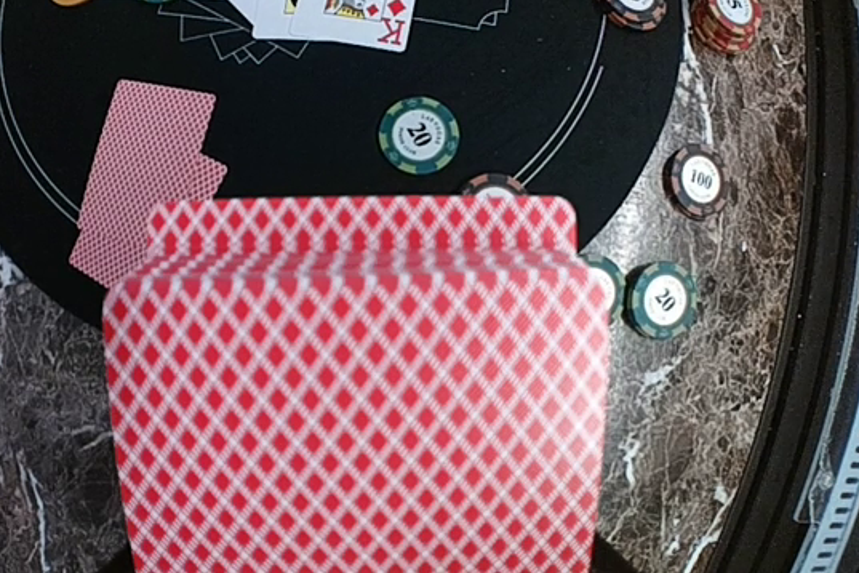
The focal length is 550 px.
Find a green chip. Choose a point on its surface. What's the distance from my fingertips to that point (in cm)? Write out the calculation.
Where the fingertips would meet: at (363, 532), depth ≈ 9.2 cm
Green chip: at (419, 135), depth ≈ 26.8 cm
Ahead = object depth − fingertip depth = 26.8 − 9.2 = 17.6 cm
Right of the fingertips ≈ 3.2 cm
Down from the fingertips ≈ -10.7 cm
Distance = √(ahead² + right² + down²) = √(17.6² + 3.2² + (-10.7)²) = 20.8 cm
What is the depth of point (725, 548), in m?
0.243
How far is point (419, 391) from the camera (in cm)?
6.2
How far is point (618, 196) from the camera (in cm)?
26.2
